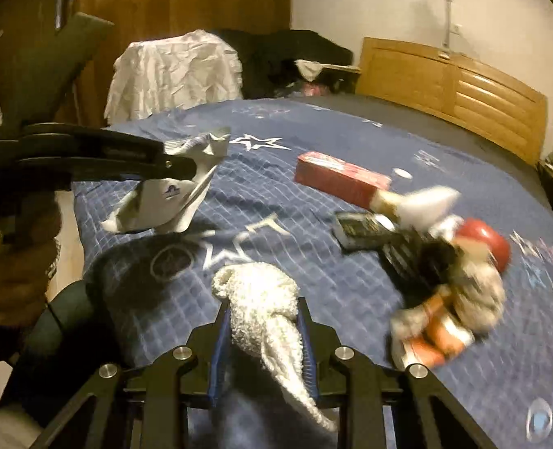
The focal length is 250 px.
Input: Determine the distance from point 458,138 to the crumpled white tissue at 268,314. In millimeters, please. Leave out the unit.
Output: 1352
Input: Which has the lower depth value, point 171,218 or the crumpled white tissue at 268,314?
Output: crumpled white tissue at 268,314
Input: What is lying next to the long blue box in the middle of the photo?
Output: The long box is red, not blue; a pile of small items is beside it.
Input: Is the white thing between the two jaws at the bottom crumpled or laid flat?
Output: It is crumpled.
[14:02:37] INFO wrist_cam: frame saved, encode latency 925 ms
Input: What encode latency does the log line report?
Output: The log line reports an encode latency of 925 ms.
Input: Looking at this photo, what's the depth of the blue bedspread at 346,290? In millimeters, please. Leave out the unit.
Output: 209
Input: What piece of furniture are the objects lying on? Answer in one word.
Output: Bed
